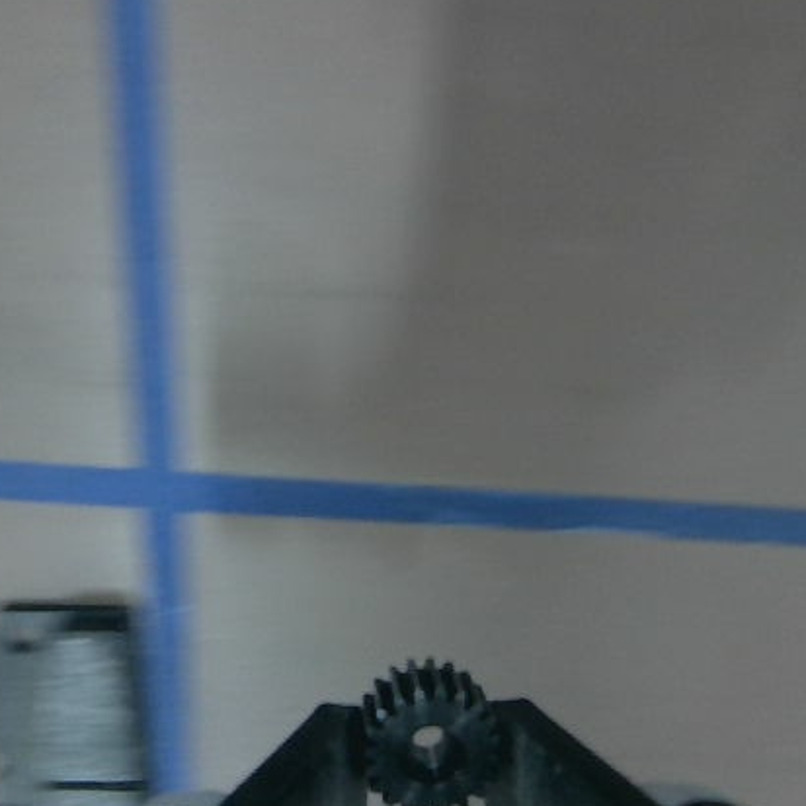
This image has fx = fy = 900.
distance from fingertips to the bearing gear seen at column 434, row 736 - 1.2 in
